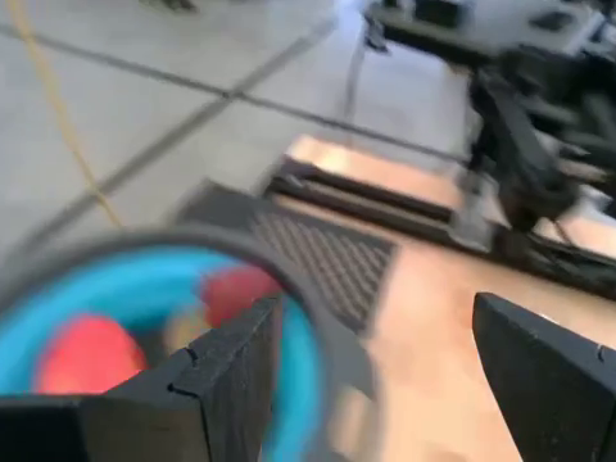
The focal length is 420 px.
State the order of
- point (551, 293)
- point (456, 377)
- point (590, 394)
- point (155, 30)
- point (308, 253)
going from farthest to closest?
point (155, 30) → point (551, 293) → point (456, 377) → point (308, 253) → point (590, 394)

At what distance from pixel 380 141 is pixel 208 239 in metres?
2.33

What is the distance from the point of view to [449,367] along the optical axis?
1.497 ft

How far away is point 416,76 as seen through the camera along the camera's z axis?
3.23 metres

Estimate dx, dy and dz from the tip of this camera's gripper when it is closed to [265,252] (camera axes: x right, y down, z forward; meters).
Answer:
(-0.046, -0.006, 0.167)

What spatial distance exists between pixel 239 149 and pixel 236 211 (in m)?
1.95

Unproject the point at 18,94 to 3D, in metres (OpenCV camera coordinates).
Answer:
(-1.722, -0.816, 2.593)

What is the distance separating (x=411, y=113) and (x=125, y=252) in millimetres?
2753

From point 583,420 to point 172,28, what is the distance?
13.338ft

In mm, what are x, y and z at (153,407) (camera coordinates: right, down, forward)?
(-18, 20, 49)

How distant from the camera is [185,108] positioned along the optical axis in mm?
2606

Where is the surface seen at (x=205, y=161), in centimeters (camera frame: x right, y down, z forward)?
(-52.6, -36.4, 220.7)

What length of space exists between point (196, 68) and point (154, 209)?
1.55 m

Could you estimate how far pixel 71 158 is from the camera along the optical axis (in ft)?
7.09

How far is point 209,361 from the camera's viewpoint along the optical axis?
71 millimetres

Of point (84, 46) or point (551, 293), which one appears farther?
point (84, 46)

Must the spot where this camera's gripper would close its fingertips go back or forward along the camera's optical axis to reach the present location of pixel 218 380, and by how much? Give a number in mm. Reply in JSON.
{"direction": "back", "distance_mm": 42}

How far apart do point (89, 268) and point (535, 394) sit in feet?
0.88

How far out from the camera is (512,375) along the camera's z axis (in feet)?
0.27

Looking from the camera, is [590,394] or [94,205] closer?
[590,394]

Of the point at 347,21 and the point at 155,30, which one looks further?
the point at 347,21

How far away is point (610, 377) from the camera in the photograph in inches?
2.33

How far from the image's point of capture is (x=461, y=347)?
47.7 cm

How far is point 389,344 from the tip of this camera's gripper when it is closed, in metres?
0.39

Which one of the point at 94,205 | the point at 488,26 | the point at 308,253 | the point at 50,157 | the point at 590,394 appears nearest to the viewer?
the point at 590,394

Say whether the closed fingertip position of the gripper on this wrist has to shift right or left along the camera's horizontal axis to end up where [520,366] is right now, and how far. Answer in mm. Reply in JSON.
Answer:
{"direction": "right", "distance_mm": 24}

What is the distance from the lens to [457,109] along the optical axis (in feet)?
9.44
